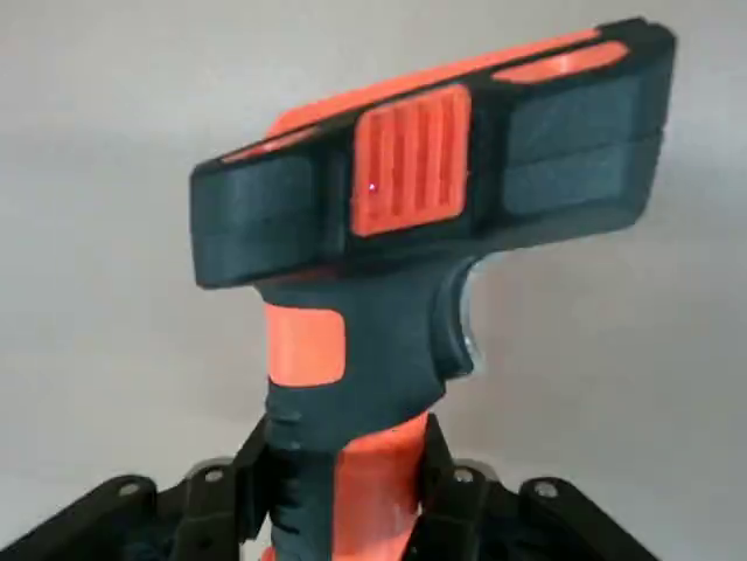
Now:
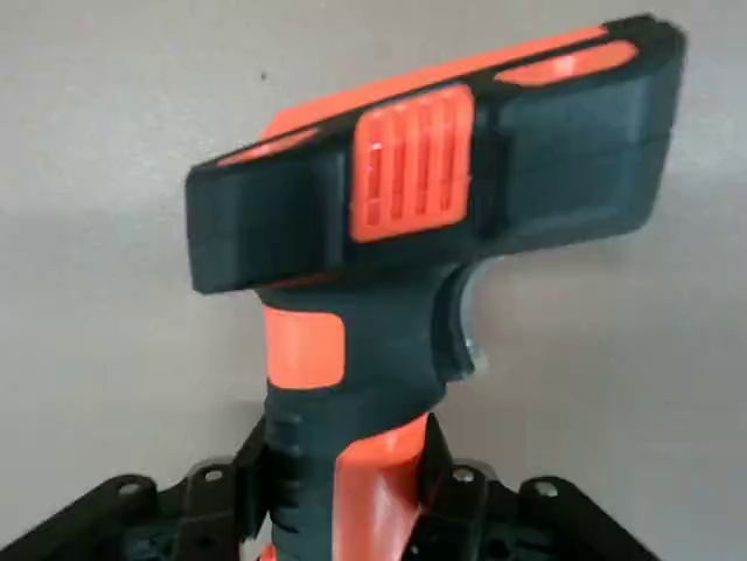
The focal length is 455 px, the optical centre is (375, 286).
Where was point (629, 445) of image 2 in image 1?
[516, 399]
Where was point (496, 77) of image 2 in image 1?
on the gripper
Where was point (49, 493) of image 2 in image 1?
[180, 375]
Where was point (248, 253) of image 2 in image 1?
moved
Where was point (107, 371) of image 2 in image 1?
[219, 312]
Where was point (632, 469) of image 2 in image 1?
[516, 413]
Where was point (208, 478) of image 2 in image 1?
on the gripper
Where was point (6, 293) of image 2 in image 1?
[170, 262]
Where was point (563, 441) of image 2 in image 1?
[476, 390]
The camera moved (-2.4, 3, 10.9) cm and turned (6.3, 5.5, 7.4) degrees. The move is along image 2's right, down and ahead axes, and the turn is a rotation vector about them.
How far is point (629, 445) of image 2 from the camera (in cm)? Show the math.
In image 1: (516, 399)
Lens distortion: small
Corrected for the turn = (516, 399) rotated by (-6.3, -5.5, -7.4) degrees = (490, 433)
Shift in x = 490 - 629 = -139 px
Pixels from centre = 490 - 375 = 115 px
Depth = (focal length * move right - pixels from centre * move ahead) / shift = (455 * (-2.4) - 115 * 10.9) / (-139) = (-1092 - 1253.5) / (-139) = -2345.5 / (-139) = 16.9 cm
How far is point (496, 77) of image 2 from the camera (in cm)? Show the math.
In image 1: it moves with the camera, so can't triangulate
Depth by eye ~ 8.0 cm
